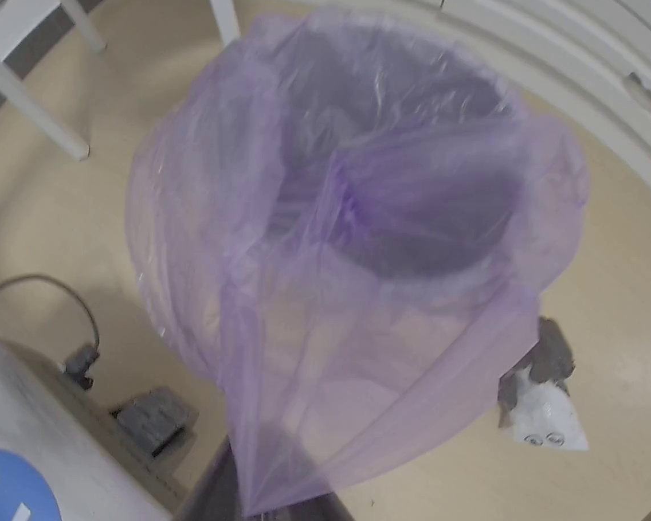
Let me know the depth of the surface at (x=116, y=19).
Maybe 0.567 m.
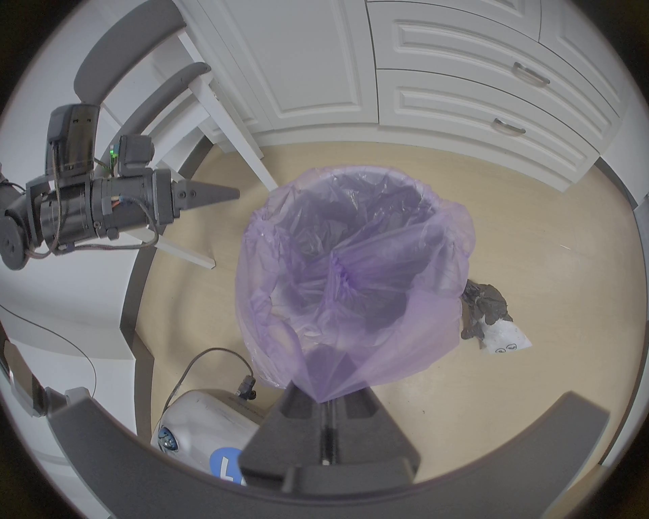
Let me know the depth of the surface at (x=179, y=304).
Maybe 0.555 m.
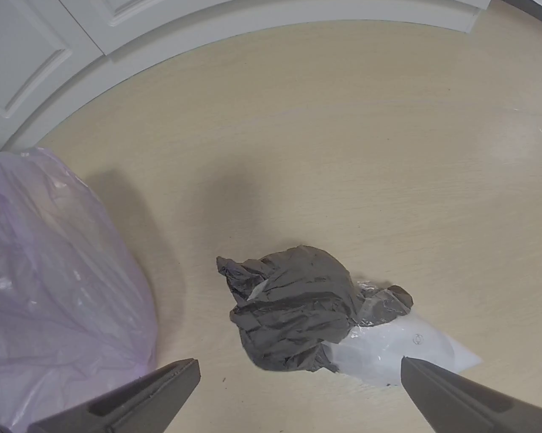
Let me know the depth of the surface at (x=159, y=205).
Maybe 0.290 m.
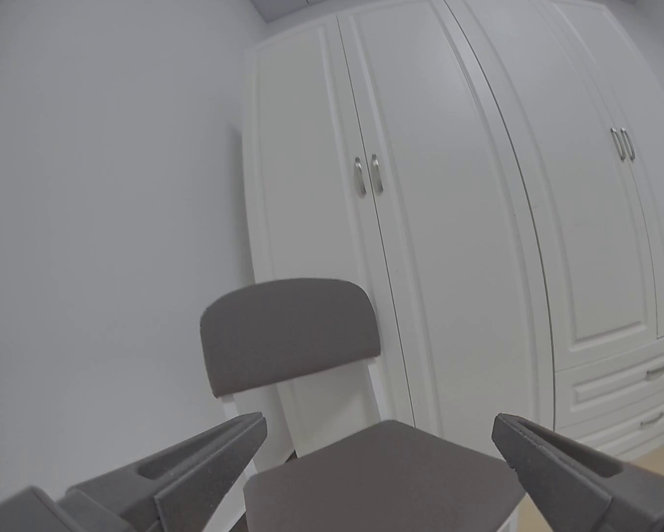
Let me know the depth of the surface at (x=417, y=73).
Maybe 0.638 m.
